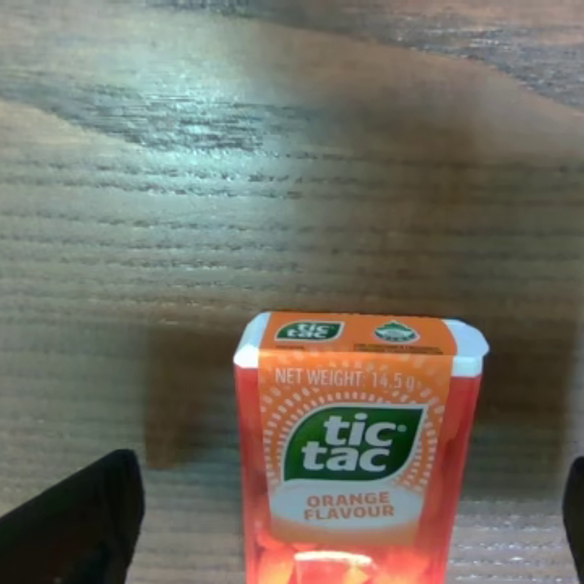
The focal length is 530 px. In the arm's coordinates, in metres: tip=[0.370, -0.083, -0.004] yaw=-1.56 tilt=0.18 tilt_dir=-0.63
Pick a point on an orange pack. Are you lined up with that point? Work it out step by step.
Orange pack: pixel (359, 382)
Spot straight below the gripper: (343, 488)
Offset right in the picture: about 0.002 m
Offset up in the picture: about 0.027 m
Picture right, in the arm's axes = (cos(yaw), sin(yaw)) = (cos(-1.56), sin(-1.56)) = (0.011, -1.000)
Picture up, in the arm's axes = (-sin(yaw), cos(yaw)) = (1.000, 0.011)
Move = offset right * picture right + offset up * picture up = 0.002 * (0.011, -1.000) + 0.027 * (1.000, 0.011) = (0.027, -0.002) m
Goal = tip + move = (0.370, -0.083) + (0.027, -0.002) = (0.397, -0.085) m
Distance to move = sqrt(0.027^2 + (-0.002)^2) = 0.027 m
Lined up (within 0.02 m)? 0.027 >= 0.02, so no
